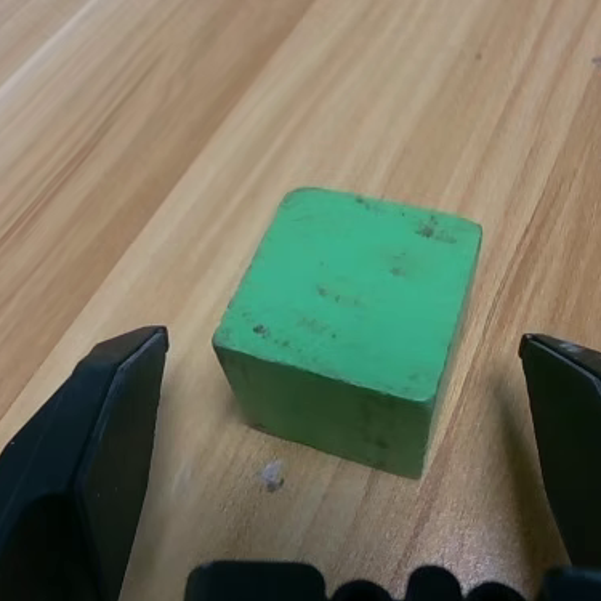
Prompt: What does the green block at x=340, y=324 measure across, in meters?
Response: 0.038

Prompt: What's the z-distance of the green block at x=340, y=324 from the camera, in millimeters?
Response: 107

